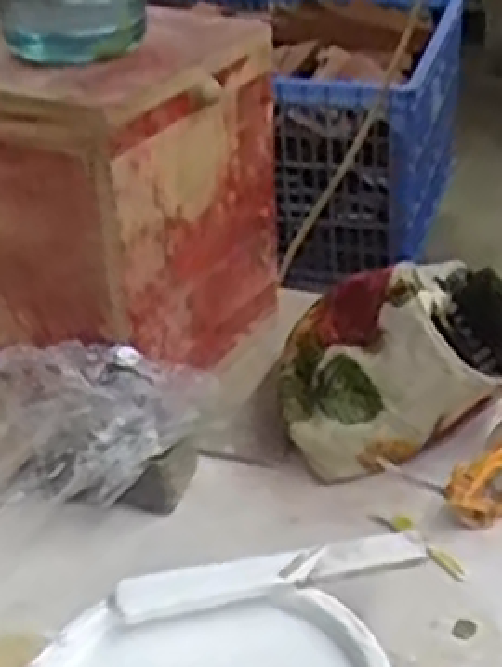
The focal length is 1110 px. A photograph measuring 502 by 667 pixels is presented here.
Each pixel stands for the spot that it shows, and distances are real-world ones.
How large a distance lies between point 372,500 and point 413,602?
0.394 feet

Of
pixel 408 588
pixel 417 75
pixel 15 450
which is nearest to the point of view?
pixel 408 588

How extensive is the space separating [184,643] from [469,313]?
1.374 feet

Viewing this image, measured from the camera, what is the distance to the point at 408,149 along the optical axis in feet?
6.934

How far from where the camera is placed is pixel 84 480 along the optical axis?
0.880 m

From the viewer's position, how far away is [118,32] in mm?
918

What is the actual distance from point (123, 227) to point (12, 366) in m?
0.164

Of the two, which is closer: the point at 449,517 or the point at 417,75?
the point at 449,517

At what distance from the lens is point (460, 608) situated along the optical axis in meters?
0.807

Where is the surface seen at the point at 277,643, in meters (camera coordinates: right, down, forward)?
(0.017, 0.196, 0.689)

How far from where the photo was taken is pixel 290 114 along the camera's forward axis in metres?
2.115

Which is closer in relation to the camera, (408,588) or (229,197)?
(408,588)

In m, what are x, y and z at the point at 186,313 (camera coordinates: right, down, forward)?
(-0.056, -0.017, 0.999)

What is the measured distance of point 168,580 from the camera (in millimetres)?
715

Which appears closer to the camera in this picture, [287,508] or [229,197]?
[287,508]

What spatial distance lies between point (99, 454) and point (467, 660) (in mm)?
329

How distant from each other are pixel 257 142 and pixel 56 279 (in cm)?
23.2

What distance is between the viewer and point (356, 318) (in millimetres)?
946

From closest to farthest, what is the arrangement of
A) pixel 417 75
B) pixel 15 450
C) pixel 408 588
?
pixel 408 588 → pixel 15 450 → pixel 417 75

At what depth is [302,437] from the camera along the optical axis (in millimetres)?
924

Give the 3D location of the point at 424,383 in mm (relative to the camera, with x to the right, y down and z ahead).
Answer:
(138, 40, 879)

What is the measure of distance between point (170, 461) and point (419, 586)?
0.737 ft

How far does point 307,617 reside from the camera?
70.1cm
